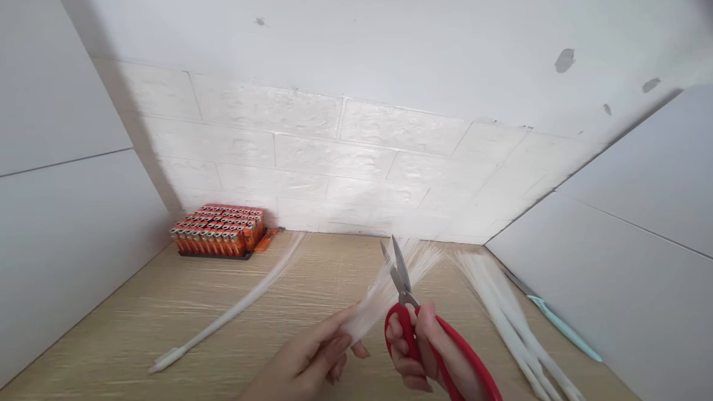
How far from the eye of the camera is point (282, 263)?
34.4cm

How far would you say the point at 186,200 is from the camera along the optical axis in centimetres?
37.6

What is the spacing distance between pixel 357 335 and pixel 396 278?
0.292 feet

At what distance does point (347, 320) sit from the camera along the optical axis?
196mm

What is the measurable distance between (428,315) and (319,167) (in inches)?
12.08

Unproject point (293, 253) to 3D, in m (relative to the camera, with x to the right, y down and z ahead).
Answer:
(-0.127, 0.141, 0.374)

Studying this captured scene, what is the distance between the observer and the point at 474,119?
1.029ft

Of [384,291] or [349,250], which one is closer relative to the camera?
[384,291]

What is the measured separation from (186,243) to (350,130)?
37.5 centimetres

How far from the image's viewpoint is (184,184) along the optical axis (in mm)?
348

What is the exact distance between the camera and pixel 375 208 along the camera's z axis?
1.371ft

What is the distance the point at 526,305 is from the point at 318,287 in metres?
0.380

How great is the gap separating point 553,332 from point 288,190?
55.6 cm

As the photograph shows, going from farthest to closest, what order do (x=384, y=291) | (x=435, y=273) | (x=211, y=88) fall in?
(x=435, y=273) > (x=211, y=88) > (x=384, y=291)

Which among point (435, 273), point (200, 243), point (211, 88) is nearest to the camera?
point (211, 88)

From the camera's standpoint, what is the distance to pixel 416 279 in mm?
263

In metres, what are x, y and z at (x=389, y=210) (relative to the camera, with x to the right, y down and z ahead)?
(0.073, 0.029, 0.426)

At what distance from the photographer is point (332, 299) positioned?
0.979 ft

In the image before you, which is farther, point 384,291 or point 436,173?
point 436,173

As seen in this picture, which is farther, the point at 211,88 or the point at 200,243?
the point at 200,243

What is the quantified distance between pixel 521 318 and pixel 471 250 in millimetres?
196

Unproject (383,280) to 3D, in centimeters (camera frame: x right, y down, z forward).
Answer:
(3.2, 12.6, 22.2)

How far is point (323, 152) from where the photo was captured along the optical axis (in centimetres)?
32.6
